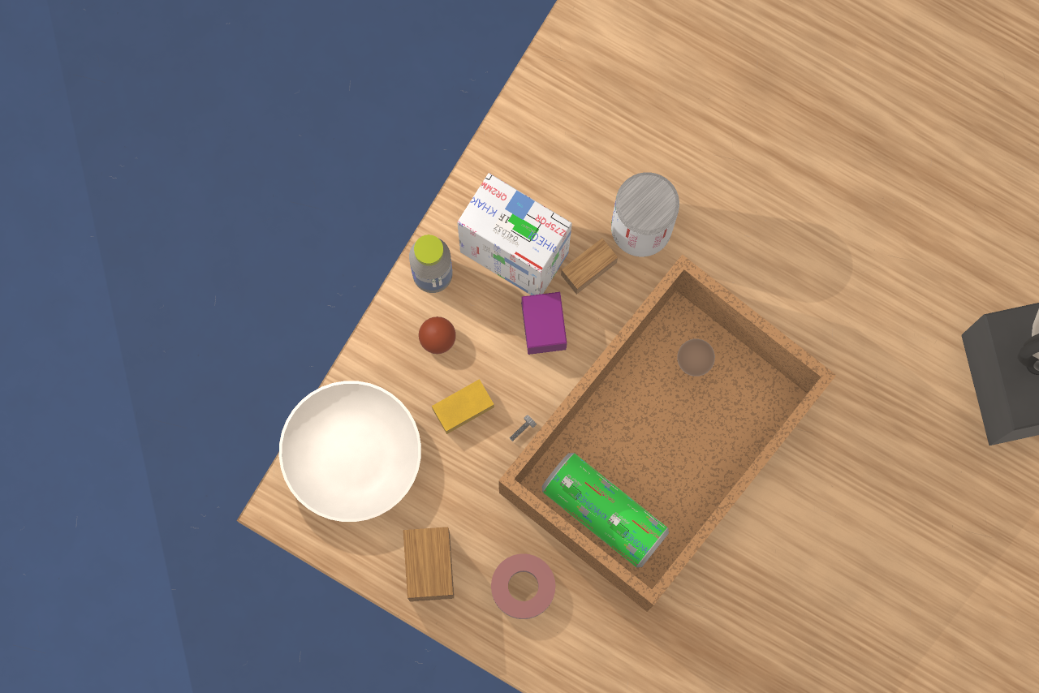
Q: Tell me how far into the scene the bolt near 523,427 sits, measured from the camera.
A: I'd say 2.58 metres.
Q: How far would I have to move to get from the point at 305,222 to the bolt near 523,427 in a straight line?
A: I get 1.03 metres.
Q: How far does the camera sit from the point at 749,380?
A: Roughly 2.60 metres from the viewpoint.
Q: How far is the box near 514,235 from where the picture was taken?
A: I'd estimate 2.47 metres.
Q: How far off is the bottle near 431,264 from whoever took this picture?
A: The depth is 2.50 metres.
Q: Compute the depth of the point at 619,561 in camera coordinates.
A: Approximately 2.57 metres.
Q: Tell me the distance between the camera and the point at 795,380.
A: Its depth is about 2.58 metres.
